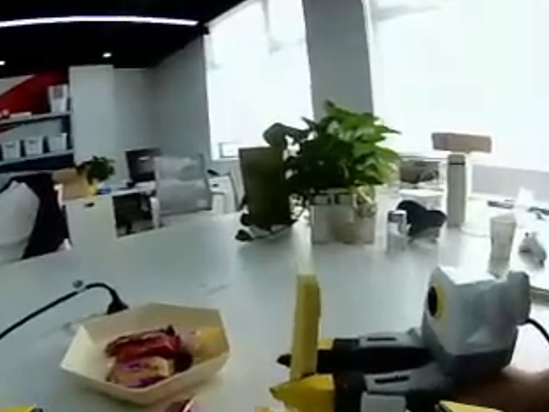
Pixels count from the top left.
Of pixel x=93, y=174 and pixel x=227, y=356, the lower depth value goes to pixel x=227, y=356.
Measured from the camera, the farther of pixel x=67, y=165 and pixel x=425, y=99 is pixel x=67, y=165.
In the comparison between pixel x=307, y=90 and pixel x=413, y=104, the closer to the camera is pixel x=413, y=104.
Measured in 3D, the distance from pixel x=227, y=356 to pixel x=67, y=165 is 4.79 m.
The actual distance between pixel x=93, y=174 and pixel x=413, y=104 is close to 2.54 m.
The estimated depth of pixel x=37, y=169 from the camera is 4.02 m.
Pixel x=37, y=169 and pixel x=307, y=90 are 3.44 m apart.
